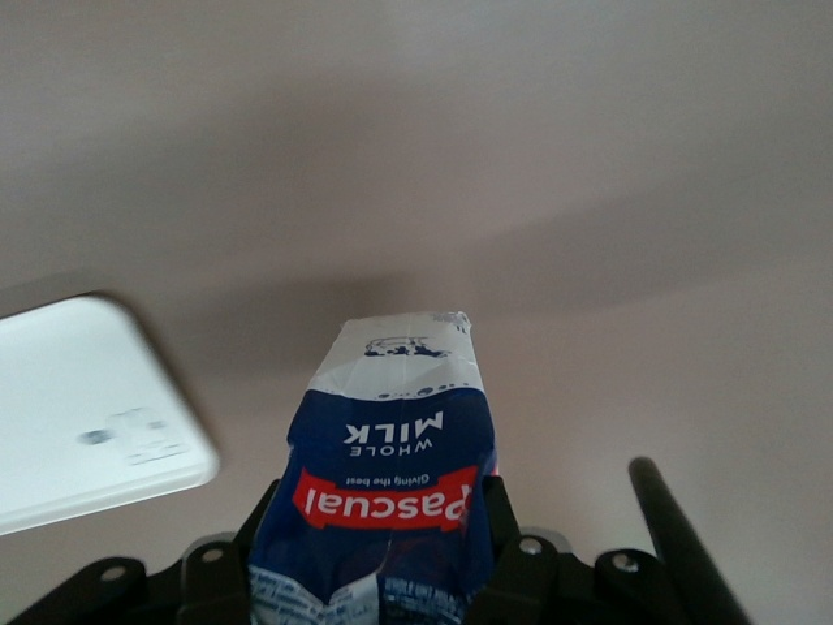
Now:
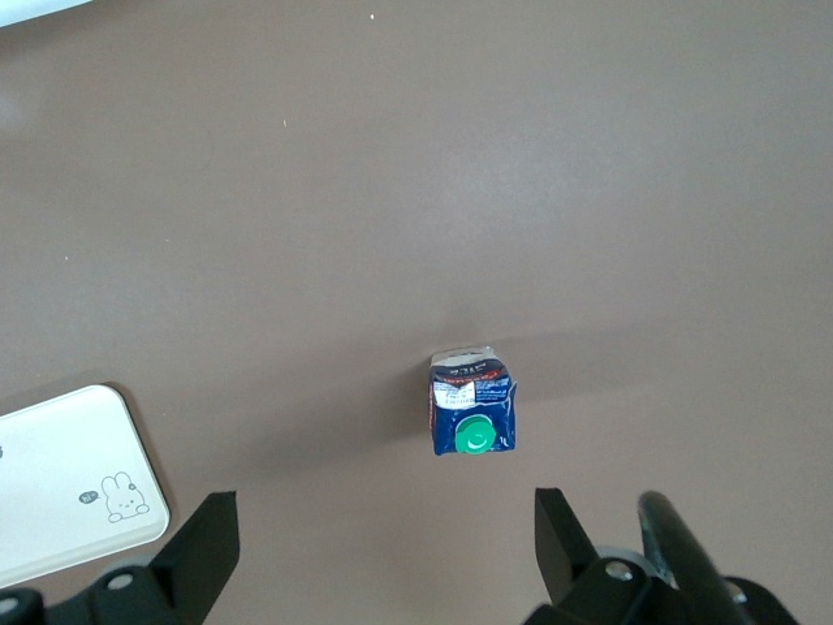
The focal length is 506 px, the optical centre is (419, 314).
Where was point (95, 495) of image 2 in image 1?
[104, 434]
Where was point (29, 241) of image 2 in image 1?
out of view
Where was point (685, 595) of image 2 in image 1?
on the gripper
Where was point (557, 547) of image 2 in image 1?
on the gripper
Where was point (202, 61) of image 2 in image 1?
out of view
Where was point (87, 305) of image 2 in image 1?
[43, 168]
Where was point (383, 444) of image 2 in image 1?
[507, 381]
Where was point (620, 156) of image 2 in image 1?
out of view
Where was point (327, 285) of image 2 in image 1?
[457, 157]
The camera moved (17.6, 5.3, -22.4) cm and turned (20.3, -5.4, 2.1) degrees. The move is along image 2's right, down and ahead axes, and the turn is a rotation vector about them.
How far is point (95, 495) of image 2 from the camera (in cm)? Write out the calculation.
Match in image 1: (104, 434)
Lens distortion: small
Corrected for the turn = (104, 434) rotated by (-20.3, 5.4, -2.1) degrees = (130, 649)
Disparity in y = 649 - 495 = 154 px
Pixels from centre = 649 - 314 = 335 px
Depth = (focal length * move down - pixels from centre * move ahead) / disparity = (506 * 5.3 - 335 * (-22.4)) / 154 = (2681.8 - (-7504)) / 154 = 10185.8 / 154 = 66.1 cm
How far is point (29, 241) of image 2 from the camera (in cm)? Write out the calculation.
Match in image 1: out of view, so can't triangulate
Depth: about 63.2 cm
